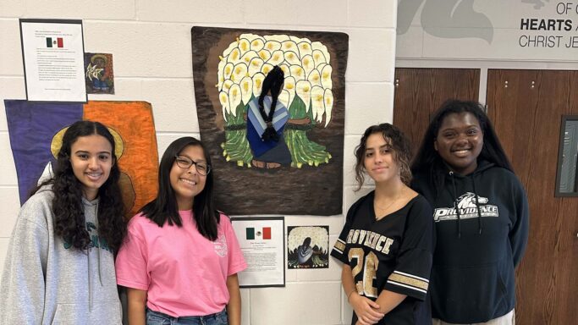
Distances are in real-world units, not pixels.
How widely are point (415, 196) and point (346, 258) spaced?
1.21 ft

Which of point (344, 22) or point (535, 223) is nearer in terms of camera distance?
point (344, 22)

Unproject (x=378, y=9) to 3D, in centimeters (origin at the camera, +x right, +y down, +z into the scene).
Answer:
(36, -62, 144)

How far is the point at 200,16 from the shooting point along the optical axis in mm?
1377

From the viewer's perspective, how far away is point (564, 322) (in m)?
2.20

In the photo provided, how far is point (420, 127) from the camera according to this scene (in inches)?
77.5

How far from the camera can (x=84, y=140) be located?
45.4 inches

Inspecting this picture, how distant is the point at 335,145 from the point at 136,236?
2.73 ft

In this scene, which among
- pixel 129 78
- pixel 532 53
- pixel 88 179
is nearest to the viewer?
pixel 88 179

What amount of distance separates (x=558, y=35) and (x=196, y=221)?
2162 millimetres

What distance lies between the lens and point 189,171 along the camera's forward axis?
49.4 inches

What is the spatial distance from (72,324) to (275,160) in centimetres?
89

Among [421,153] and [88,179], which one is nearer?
[88,179]

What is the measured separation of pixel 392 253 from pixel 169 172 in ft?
2.72

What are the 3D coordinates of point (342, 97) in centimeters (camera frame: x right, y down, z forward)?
(22, -27, 146)

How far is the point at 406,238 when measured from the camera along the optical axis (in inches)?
47.7

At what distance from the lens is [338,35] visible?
1431 millimetres

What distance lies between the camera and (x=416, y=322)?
1.22m

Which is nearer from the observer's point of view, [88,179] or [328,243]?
[88,179]

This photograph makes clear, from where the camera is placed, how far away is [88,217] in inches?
47.8

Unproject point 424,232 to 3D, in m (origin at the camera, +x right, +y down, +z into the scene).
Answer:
(0.46, 0.24, 1.21)

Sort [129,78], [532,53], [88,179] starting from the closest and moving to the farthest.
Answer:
[88,179]
[129,78]
[532,53]

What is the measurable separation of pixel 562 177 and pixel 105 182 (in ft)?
7.88
